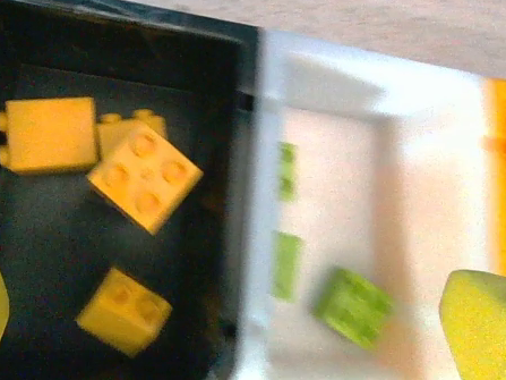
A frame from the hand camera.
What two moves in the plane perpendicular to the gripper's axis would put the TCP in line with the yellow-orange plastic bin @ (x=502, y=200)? Right: 13.4 centimeters, down: 5.2 centimeters
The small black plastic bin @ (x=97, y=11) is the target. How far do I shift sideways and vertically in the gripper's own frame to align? Left: 5.0 centimeters, up: 3.5 centimeters
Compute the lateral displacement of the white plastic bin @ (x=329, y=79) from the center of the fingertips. Right: 5.2 centimeters
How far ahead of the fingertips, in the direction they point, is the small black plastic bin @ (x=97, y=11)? 10.7 centimeters
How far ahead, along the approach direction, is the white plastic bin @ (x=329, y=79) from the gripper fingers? 13.7 centimeters
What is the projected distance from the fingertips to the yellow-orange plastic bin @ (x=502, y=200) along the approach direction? 10.6 centimeters
